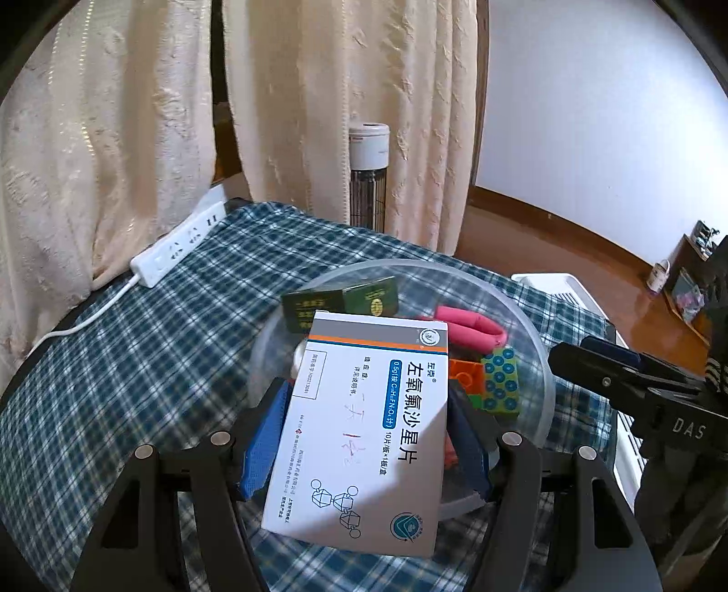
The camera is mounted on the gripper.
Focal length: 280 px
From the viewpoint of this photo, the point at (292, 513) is 75 mm away.
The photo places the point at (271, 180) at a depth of 515 mm.
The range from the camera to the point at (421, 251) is 340 mm.
